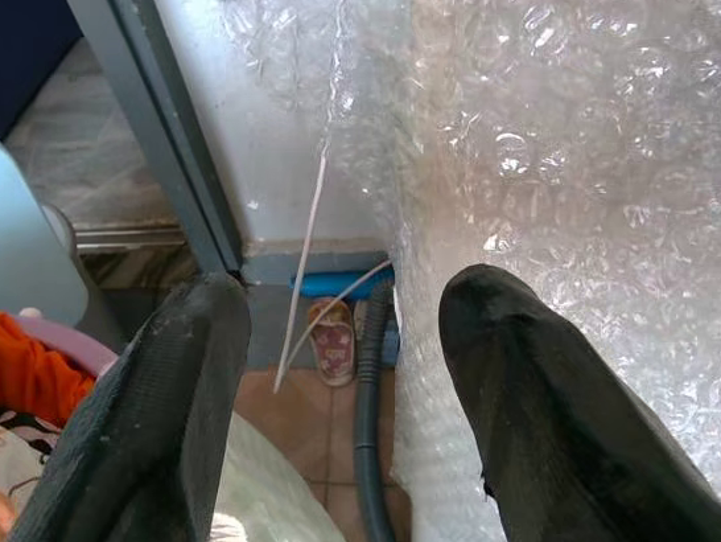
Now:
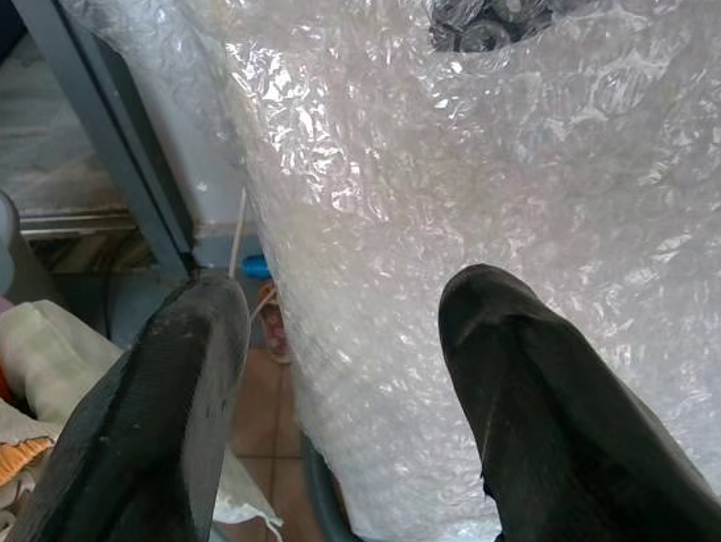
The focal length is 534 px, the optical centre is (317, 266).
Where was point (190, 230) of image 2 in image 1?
[239, 248]
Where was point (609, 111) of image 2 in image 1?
out of view
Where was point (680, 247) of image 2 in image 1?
out of view
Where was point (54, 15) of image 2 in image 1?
[119, 36]
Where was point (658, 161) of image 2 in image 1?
out of view
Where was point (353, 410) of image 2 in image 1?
hidden
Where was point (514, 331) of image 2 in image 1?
on the gripper
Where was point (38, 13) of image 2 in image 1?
[103, 35]
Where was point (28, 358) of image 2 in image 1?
hidden
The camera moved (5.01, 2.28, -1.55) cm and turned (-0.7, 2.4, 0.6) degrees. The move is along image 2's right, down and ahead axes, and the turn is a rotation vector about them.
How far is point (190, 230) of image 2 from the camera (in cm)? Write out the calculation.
In image 1: (239, 248)
Lens distortion: small
Without the rotation = (239, 248) rotated by (0.7, -2.4, -0.6) degrees = (216, 242)
Disparity in x = 216 - 190 = 26 px
Pixels from centre = 216 - 317 = -101 px
Depth = (focal length * move right - pixels from centre * move ahead) / disparity = (534 * 5.01 - (-101) * (-1.55)) / 26 = (2675.34 - 156.55) / 26 = 2518.79 / 26 = 96.9 cm
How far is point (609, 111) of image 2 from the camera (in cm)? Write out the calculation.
In image 1: out of view, so can't triangulate
Estimated depth ≈ 12.5 cm
